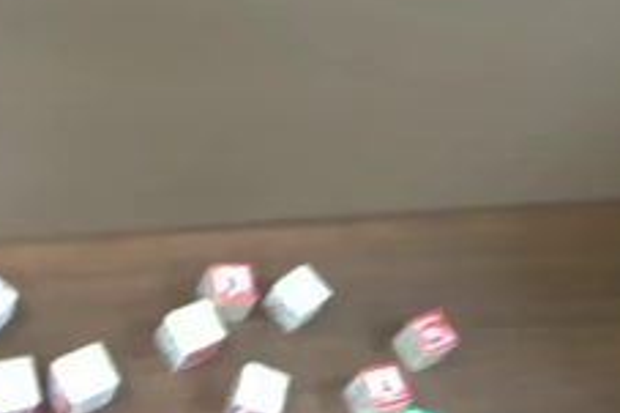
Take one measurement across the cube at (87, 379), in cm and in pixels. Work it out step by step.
Physical size ≈ 3.8 cm
Edge pixels: (50, 395), (113, 369)
Size in pixels = √((113 - 50)² + (395 - 369)²) = 68 px
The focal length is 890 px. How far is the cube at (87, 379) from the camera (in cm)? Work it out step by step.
Depth = focal length · physical size / size in pixels = 890 · 3.8 / 68 = 49.7 cm
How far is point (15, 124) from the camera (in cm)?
51.5
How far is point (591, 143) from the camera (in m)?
0.784
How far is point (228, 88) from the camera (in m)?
0.553
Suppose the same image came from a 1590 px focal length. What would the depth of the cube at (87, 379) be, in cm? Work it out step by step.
Depth = focal length · physical size / size in pixels = 1590 · 3.8 / 68 = 88.9 cm
